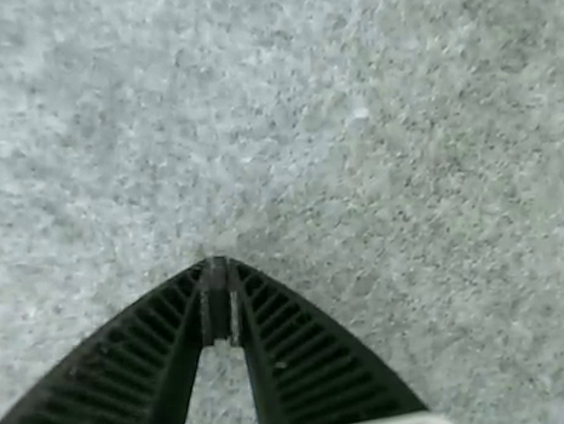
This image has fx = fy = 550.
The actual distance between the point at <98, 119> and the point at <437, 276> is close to 3 inches.
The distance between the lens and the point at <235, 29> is 4 inches.
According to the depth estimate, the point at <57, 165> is 4 inches from the camera.
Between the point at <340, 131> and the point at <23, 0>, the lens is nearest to the point at <23, 0>.
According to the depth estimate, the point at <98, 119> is 4 inches from the camera.
